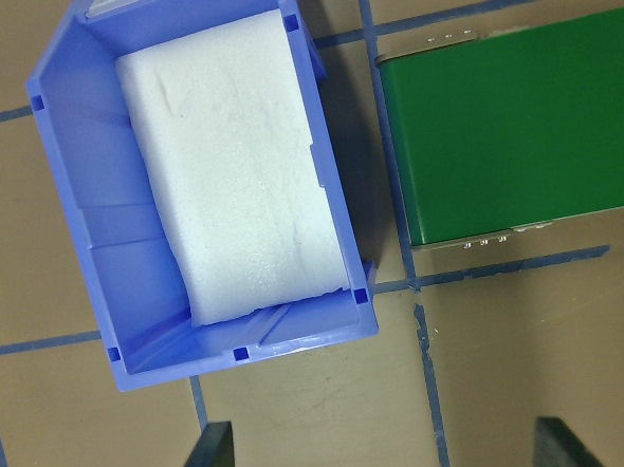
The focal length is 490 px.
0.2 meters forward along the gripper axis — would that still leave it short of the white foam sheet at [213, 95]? yes
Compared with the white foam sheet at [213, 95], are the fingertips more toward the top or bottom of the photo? bottom
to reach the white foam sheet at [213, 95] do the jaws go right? no
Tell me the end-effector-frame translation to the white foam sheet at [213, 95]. left 0.130 meters; up 0.168 meters; forward 0.299 meters
